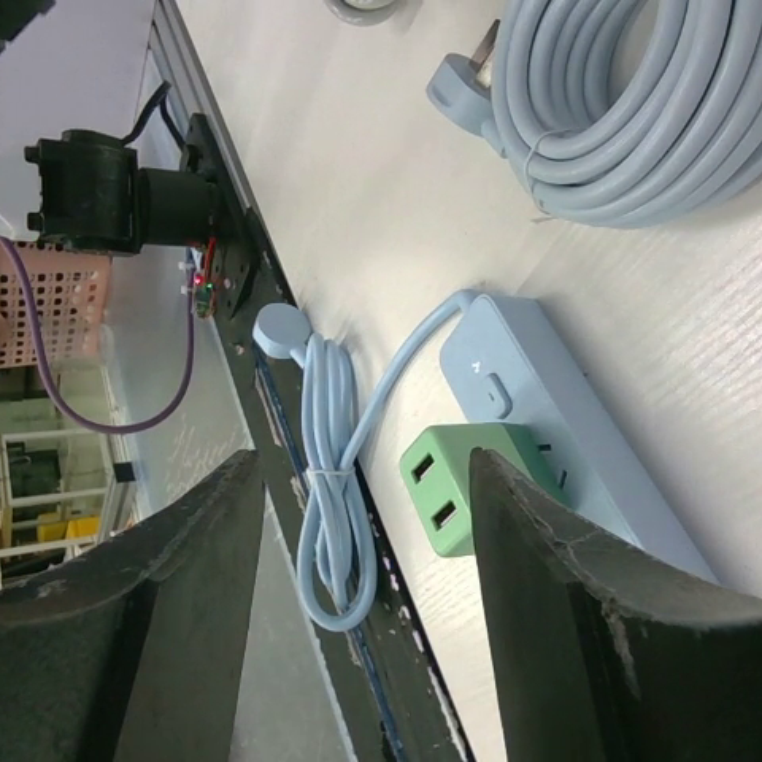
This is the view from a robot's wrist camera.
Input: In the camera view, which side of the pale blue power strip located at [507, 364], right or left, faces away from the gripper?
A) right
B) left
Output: A
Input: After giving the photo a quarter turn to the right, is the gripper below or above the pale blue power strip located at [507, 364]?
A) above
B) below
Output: A
